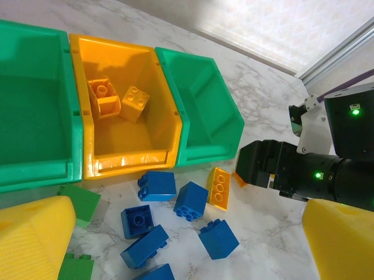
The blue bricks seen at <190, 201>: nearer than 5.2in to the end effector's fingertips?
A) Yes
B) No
B
